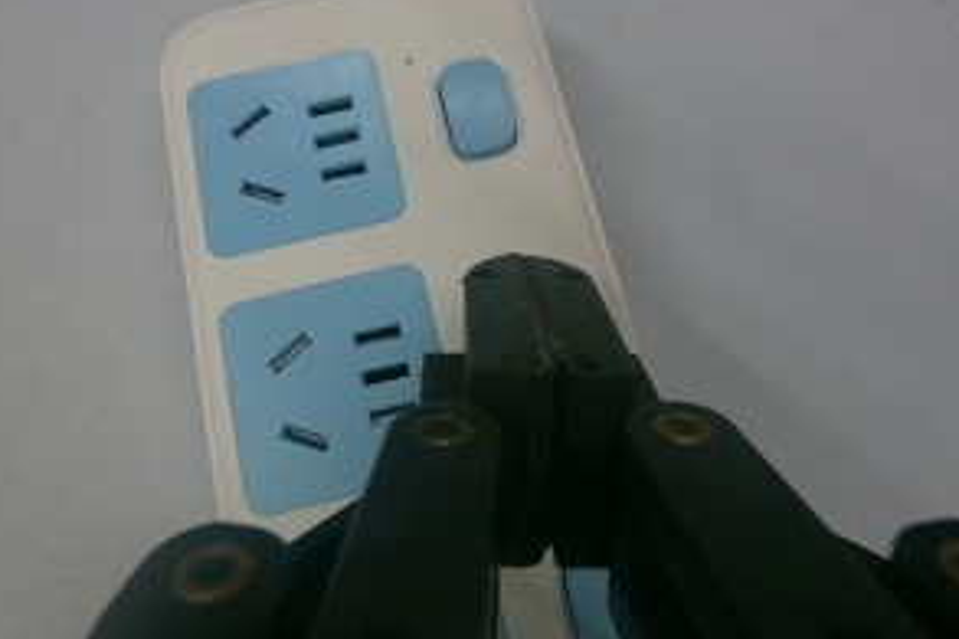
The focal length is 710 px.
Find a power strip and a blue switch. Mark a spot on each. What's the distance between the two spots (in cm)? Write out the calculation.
Power strip: at (358, 142), depth ≈ 12.4 cm
Blue switch: at (476, 109), depth ≈ 12.3 cm
Difference in the image plane ≈ 2.1 cm
Depth difference = 12.4 - 12.3 = 0.1 cm
Total distance = sqrt(difference in the image plane^2 + depth difference^2) = sqrt(2.1^2 + 0.1^2) = 2.1 cm
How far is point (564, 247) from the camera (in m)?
0.118
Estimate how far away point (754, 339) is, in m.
0.141
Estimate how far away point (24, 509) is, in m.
0.137
